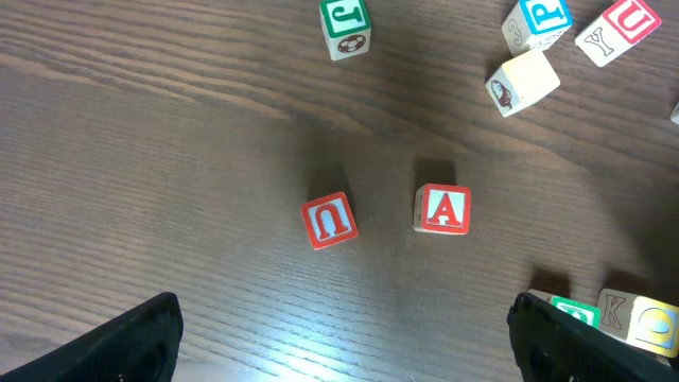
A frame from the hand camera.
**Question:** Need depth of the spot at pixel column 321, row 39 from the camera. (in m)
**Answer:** 0.266

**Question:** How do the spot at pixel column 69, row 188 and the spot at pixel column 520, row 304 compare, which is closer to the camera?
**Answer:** spot at pixel column 520, row 304

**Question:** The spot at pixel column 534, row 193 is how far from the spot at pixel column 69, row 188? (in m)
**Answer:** 0.343

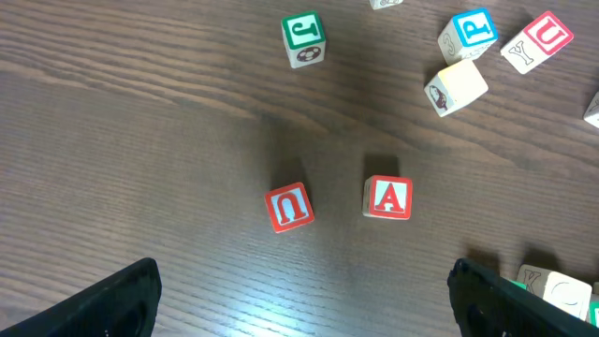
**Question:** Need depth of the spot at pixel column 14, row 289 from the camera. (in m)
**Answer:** 0.247

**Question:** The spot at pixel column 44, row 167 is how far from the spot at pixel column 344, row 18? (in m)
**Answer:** 0.299

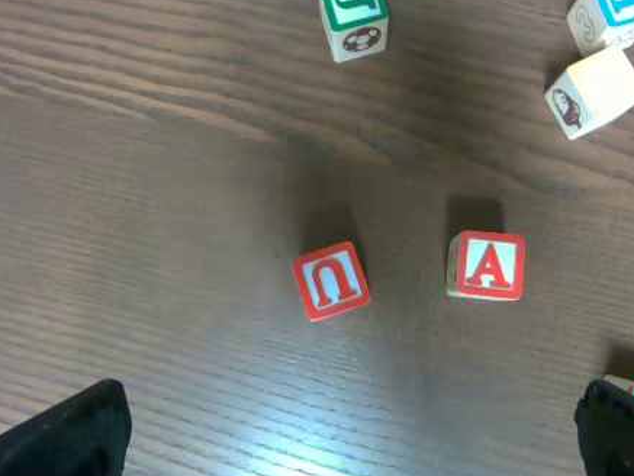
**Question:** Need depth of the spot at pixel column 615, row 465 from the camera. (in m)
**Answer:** 0.076

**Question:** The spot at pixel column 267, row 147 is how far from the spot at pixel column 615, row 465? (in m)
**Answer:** 0.219

